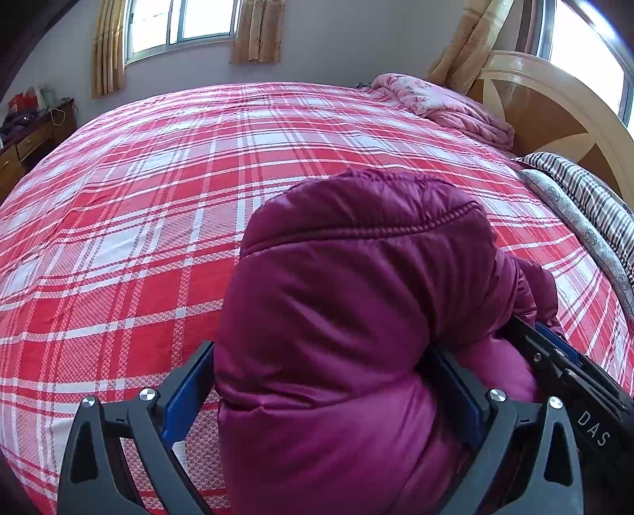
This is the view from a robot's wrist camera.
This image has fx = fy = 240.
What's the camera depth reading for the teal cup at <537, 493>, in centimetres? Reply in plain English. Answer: I'd need a view that shows the teal cup, and this one doesn't.
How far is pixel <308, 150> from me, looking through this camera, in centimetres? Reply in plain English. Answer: The distance between the lens and pixel <308, 150> is 29.8 centimetres.
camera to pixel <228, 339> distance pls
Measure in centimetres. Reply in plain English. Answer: Along the camera's viewing axis, pixel <228, 339> is 7.9 centimetres out.
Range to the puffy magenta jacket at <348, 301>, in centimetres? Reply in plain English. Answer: The range from the camera to the puffy magenta jacket at <348, 301> is 7.3 centimetres.
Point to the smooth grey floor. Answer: This image doesn't seem to have a smooth grey floor in it.
